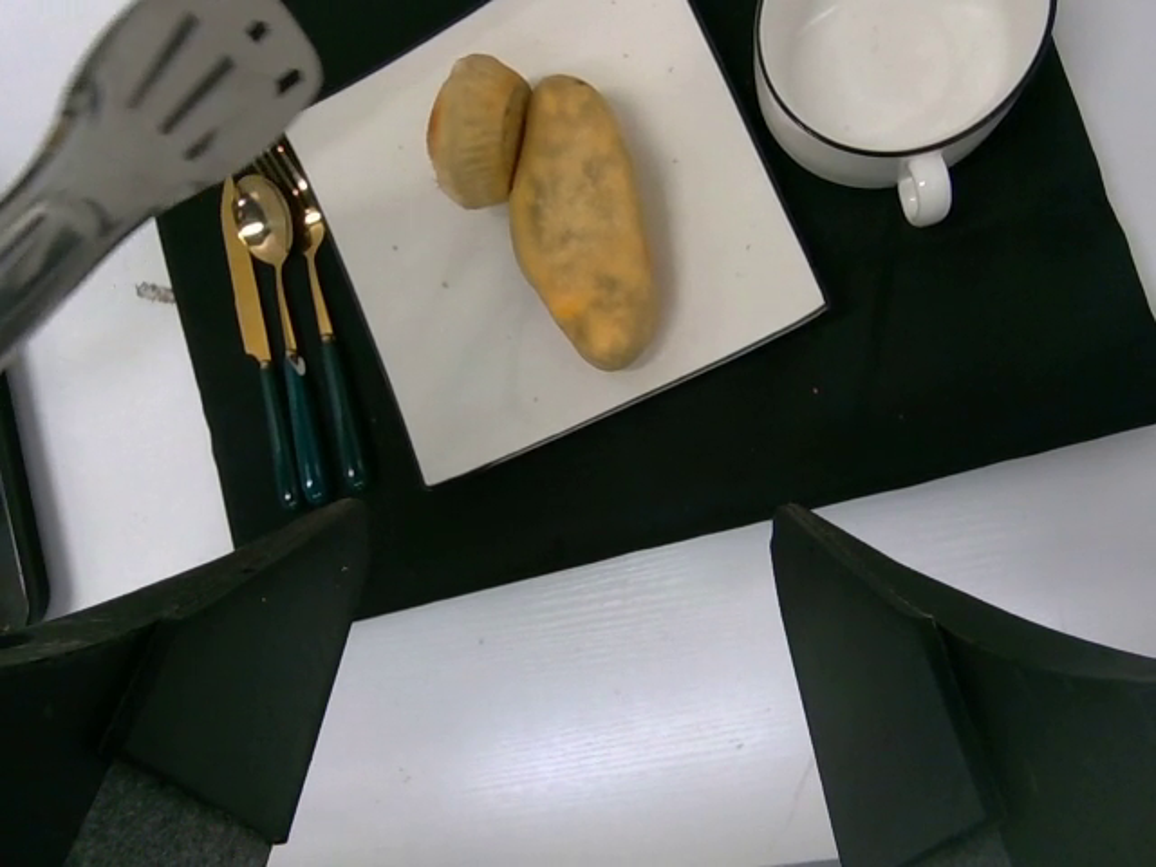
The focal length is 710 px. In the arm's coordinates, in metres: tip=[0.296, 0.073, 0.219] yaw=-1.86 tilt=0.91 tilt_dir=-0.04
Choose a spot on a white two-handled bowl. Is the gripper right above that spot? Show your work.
White two-handled bowl: pixel (880, 91)
Spot straight below the gripper: (705, 471)
Error right in the image ≈ 0.077 m
Error up in the image ≈ 0.169 m
Image right, in the arm's axes = (cos(yaw), sin(yaw)) = (cos(-1.86), sin(-1.86)) = (-0.285, -0.958)
Image up, in the arm's axes = (-sin(yaw), cos(yaw)) = (0.958, -0.285)
Move = error right · image right + error up · image up = 0.077 · (-0.285, -0.958) + 0.169 · (0.958, -0.285) = (0.140, -0.122) m
Target = tip + move = (0.296, 0.073) + (0.140, -0.122) = (0.436, -0.049) m
Distance to move = √(0.140² + (-0.122)²) = 0.186 m
Lined up (within 0.02 m)? 0.186 ≥ 0.02, so no
